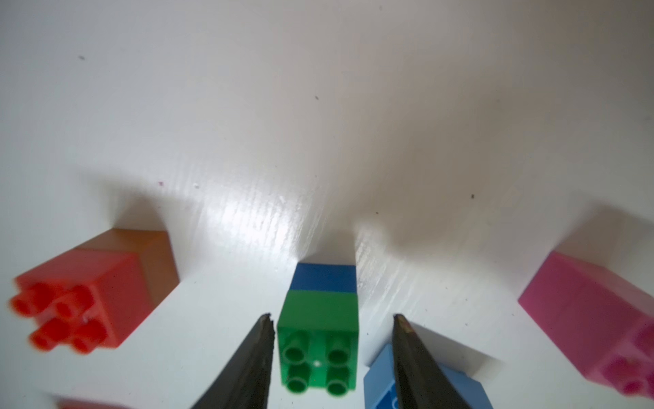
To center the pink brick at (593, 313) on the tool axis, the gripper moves 4.2 inches right and 0.3 inches up.
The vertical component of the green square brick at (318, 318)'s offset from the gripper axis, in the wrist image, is 0.4 inches up.
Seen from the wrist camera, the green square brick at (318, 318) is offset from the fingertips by 0.2 inches left.
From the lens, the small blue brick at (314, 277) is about 4.3 inches away.
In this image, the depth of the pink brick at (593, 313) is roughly 3.7 inches.
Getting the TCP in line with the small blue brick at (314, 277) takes 0.3 inches left and 0.3 inches up.
